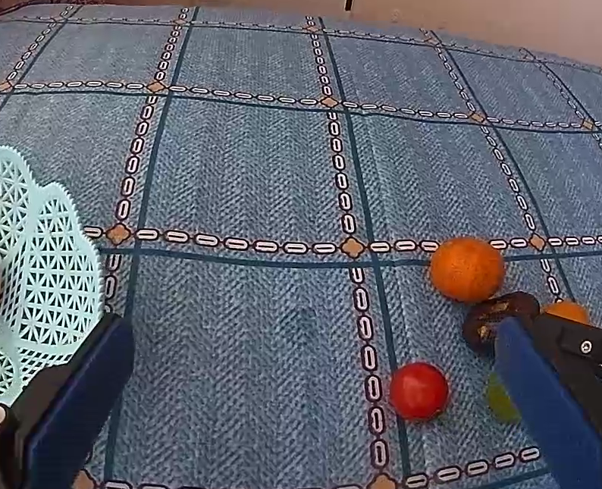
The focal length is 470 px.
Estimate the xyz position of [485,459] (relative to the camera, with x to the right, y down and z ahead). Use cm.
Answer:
(8.7, 10.6, 19.6)

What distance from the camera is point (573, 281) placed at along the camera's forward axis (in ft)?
0.878

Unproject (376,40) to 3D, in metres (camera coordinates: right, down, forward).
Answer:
(0.074, -0.199, 0.423)

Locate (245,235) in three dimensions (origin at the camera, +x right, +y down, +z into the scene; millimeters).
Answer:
(-31, -5, 256)

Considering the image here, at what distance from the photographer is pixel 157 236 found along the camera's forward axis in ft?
0.792

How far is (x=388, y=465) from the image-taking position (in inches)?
7.53

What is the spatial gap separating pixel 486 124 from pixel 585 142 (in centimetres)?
10.4

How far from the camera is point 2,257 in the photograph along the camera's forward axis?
0.205m

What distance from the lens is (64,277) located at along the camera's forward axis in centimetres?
18.6

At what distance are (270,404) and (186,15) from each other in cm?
37.6

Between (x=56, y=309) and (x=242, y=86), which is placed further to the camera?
(x=242, y=86)

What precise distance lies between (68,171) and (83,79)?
0.100 metres

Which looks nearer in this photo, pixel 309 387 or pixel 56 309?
pixel 56 309

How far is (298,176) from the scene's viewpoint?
287 millimetres

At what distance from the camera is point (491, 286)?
0.228 metres

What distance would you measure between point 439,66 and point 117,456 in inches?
16.04

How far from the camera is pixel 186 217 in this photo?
253 millimetres

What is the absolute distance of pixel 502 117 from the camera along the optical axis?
0.369 meters

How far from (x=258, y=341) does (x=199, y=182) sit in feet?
0.340

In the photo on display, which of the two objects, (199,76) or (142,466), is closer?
(142,466)

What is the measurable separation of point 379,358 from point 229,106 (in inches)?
7.87

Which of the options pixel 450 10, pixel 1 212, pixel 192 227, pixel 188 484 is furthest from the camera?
pixel 450 10

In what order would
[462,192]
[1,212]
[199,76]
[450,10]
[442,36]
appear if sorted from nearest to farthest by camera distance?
1. [1,212]
2. [462,192]
3. [199,76]
4. [442,36]
5. [450,10]
